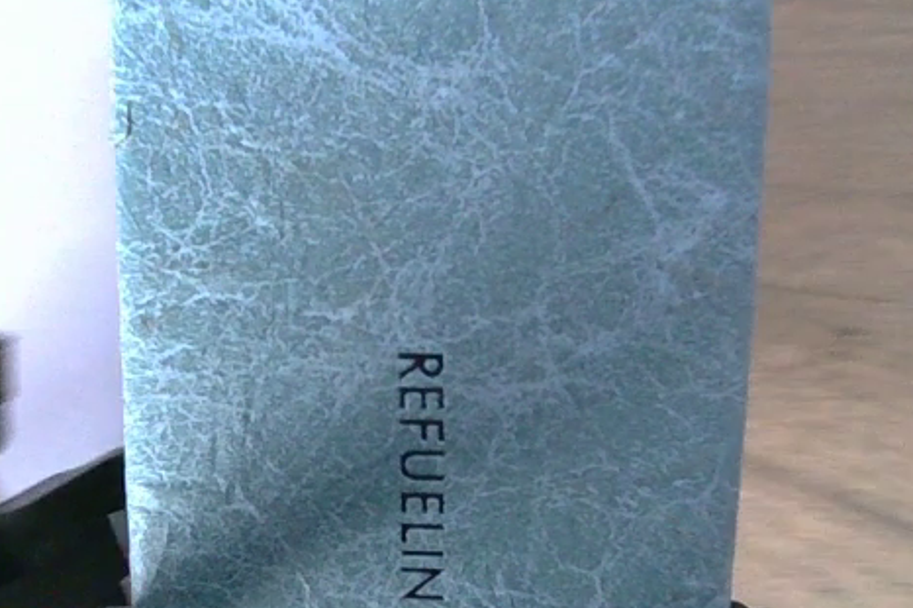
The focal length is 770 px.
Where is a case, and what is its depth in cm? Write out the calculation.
Location: (433, 293)
Edge pixels: (124, 370), (747, 370)
Span in the image = 747 - 124 = 623 px
Real span ≈ 6.1 cm
Depth = focal length * real span / span in the image = 770 * 6.1 / 623 = 7.5 cm
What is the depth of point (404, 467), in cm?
7.5
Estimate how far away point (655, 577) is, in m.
0.075
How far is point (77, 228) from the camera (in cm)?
64.1
